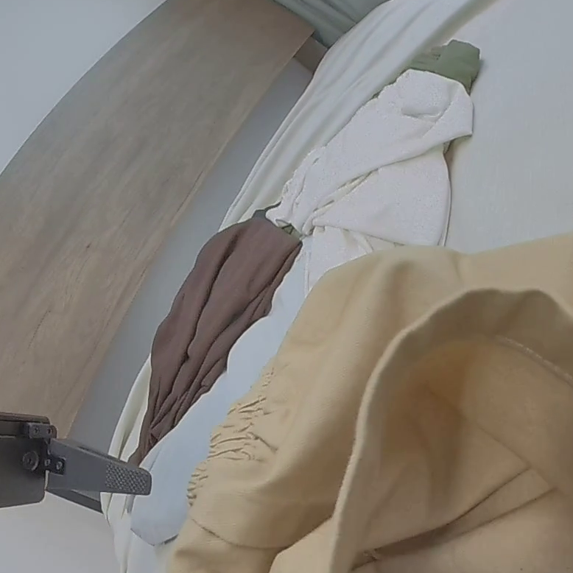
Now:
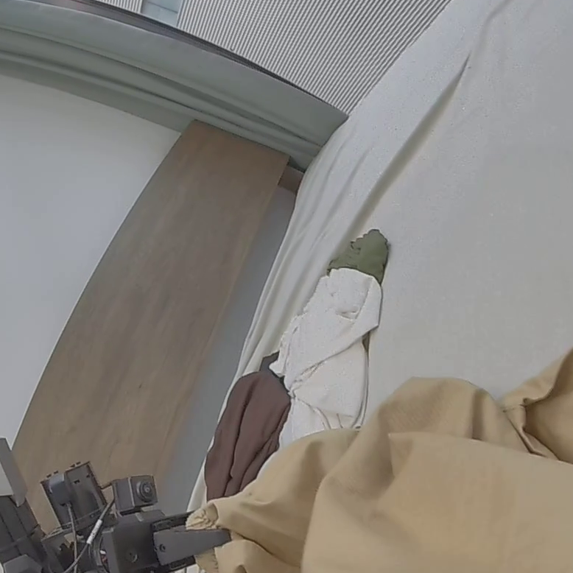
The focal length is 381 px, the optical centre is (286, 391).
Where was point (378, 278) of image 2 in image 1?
[466, 87]
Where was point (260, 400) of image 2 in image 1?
[247, 249]
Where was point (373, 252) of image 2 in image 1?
[458, 59]
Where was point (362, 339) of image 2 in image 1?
[444, 149]
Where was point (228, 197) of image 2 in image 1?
[238, 51]
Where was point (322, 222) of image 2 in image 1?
[356, 75]
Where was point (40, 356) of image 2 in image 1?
out of view
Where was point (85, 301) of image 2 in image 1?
[39, 136]
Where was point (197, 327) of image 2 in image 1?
[172, 186]
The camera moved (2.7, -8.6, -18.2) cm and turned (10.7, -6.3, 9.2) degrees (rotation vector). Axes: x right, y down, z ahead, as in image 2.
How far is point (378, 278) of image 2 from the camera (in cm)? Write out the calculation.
Same point in image 1: (466, 87)
Lens distortion: too large to triangulate
Estimated depth: about 46.3 cm
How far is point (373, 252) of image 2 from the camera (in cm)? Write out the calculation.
Same point in image 1: (458, 59)
Lens distortion: too large to triangulate
Estimated depth: about 46.8 cm
